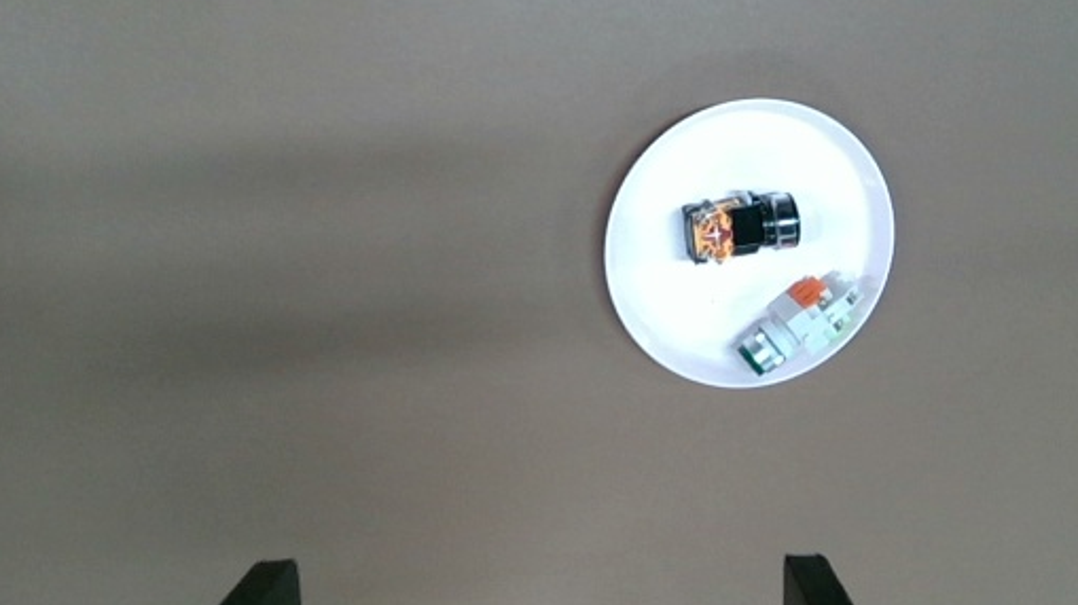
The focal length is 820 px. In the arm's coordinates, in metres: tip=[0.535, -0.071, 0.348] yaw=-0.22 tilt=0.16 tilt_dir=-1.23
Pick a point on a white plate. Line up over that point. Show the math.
White plate: at (687, 312)
Spot straight below the gripper: (521, 226)
Gap right in the picture ≈ 0.104 m
Gap up in the picture ≈ -0.059 m
Picture right, in the arm's axes = (cos(yaw), sin(yaw)) = (cos(-0.22), sin(-0.22)) = (0.976, -0.218)
Picture up, in the arm's axes = (-sin(yaw), cos(yaw)) = (0.218, 0.976)
Move = gap right × picture right + gap up × picture up = 0.104 × (0.976, -0.218) + (-0.059) × (0.218, 0.976) = (0.089, -0.080) m
Goal = tip + move = (0.535, -0.071) + (0.089, -0.080) = (0.624, -0.151) m
Length of the move = √(0.089² + (-0.080)²) = 0.120 m
Already lined up (within 0.02 m)? 0.120 ≥ 0.02, so no
